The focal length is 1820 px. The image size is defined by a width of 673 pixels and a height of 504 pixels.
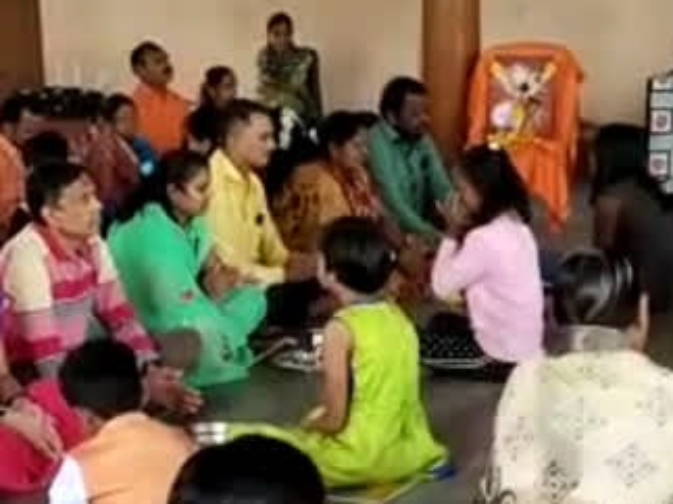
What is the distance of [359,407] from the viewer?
4.51m

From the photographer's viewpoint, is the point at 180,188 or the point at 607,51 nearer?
the point at 180,188

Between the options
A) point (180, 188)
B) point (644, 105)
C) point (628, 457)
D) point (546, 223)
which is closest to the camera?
point (628, 457)

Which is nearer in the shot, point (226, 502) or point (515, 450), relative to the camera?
point (226, 502)

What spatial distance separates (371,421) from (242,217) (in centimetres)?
177

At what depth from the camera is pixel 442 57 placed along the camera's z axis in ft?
25.0

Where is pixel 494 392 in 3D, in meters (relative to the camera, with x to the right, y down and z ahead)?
(0.49, 0.43, 5.60)

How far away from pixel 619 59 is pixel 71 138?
4638 mm

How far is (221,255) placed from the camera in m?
5.99

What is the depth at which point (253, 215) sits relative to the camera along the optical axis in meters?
6.19

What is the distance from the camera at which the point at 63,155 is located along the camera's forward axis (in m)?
6.01

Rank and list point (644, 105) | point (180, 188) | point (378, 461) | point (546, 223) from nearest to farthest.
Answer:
point (378, 461)
point (180, 188)
point (546, 223)
point (644, 105)

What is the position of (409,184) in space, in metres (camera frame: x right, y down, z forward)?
(0.29, -0.27, 7.15)

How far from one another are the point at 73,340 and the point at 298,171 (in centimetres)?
182

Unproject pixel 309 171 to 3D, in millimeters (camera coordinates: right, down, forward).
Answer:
(-101, -299, 6788)

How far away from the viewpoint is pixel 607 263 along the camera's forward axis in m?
3.54

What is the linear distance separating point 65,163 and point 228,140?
1.13m

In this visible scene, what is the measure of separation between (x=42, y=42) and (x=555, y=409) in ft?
32.2

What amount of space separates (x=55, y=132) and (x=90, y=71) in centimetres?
599

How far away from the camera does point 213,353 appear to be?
566cm

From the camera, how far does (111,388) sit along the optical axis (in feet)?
11.2

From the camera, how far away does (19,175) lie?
650 cm

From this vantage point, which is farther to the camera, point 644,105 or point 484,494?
point 644,105
